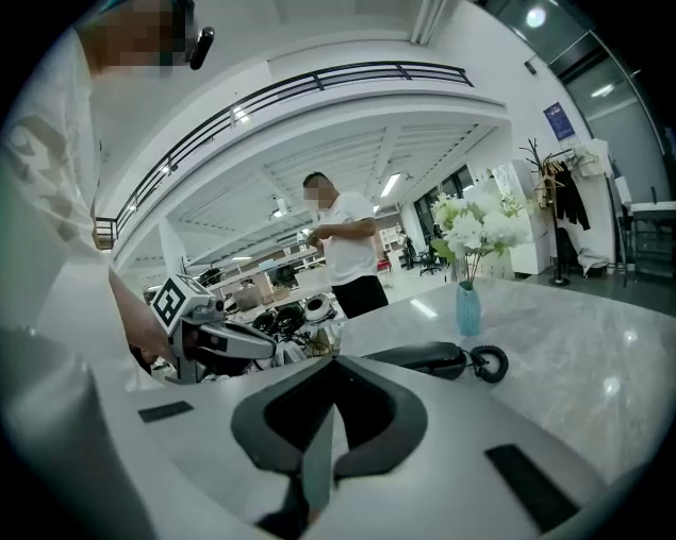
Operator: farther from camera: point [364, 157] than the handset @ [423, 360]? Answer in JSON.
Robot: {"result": true}
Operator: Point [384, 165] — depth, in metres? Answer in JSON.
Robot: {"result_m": 2.625}
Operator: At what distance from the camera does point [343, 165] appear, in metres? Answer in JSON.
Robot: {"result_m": 2.555}
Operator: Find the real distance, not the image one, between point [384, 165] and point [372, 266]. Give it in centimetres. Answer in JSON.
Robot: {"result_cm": 262.4}
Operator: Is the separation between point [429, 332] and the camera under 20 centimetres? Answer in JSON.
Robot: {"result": false}
